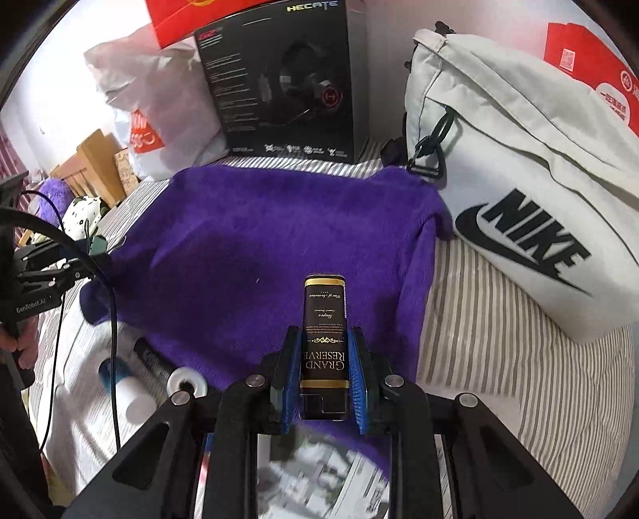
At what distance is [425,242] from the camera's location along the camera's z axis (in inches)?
7.16

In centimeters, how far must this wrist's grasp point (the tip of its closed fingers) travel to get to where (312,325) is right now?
1.8

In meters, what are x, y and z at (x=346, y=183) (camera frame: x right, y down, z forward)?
(0.021, -0.087, 0.231)

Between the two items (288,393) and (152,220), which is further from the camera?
(152,220)

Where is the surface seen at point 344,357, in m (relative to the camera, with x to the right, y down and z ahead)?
(0.009, 0.039, 0.107)

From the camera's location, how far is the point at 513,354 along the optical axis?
152 mm

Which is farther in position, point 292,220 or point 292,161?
point 292,161

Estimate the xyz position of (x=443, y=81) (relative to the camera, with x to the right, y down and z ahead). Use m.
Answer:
(0.095, -0.153, 0.136)

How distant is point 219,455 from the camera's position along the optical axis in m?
0.044

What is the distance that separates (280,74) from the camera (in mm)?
220

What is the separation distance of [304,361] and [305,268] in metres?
0.116

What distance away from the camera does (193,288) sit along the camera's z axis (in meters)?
0.214

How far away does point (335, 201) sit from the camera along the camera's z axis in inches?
9.49

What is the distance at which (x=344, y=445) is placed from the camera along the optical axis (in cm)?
13.5

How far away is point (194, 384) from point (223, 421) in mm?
109

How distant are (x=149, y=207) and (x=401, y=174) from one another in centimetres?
30.9

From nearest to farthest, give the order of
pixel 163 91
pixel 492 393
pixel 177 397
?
pixel 177 397
pixel 492 393
pixel 163 91

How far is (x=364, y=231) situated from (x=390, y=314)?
0.085 m

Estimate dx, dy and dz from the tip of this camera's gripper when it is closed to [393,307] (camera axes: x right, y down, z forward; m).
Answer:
(0.052, -0.008, 0.056)

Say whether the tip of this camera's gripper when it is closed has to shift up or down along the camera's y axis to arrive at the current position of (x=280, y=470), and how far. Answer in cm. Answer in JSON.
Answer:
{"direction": "down", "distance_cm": 10.2}

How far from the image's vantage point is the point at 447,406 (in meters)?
0.066

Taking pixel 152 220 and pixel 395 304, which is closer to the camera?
pixel 395 304

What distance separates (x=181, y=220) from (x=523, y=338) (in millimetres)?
398

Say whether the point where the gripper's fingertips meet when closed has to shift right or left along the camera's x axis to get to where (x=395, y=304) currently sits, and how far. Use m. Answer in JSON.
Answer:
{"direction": "right", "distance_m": 0.054}

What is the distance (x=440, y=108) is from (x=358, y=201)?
0.392ft

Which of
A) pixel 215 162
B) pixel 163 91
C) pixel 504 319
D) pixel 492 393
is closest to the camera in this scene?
pixel 492 393

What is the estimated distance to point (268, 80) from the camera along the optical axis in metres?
0.230
